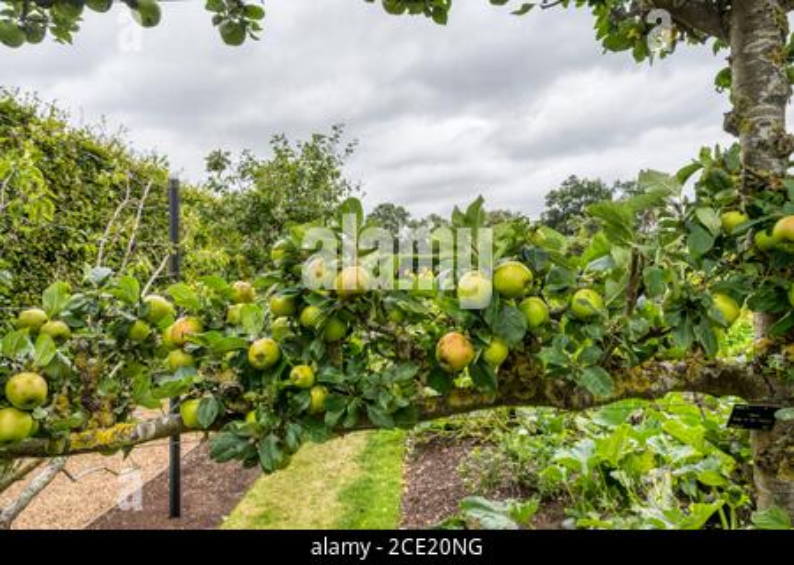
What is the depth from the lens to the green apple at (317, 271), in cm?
107.0
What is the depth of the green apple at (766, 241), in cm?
113.9
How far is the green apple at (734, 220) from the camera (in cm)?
116.0
